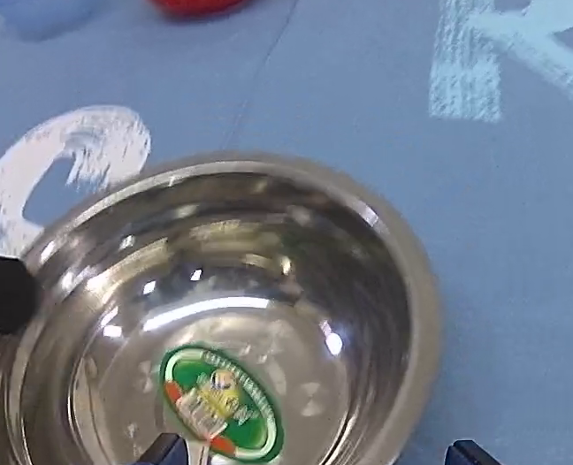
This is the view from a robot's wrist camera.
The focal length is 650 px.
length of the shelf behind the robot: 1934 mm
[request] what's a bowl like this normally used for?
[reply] holding or mixing food
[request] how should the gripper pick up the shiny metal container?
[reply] pinch it by the rim and keep it level as you lift.
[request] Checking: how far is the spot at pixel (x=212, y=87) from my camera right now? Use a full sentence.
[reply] The spot at pixel (x=212, y=87) sits 14.0 inches from the camera.
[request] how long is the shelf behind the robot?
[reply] 1934 mm
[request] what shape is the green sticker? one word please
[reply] oval
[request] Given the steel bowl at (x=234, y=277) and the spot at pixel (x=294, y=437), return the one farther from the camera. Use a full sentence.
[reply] Comparing the steel bowl at (x=234, y=277) with the spot at pixel (x=294, y=437), the object at greater depth is the steel bowl at (x=234, y=277).
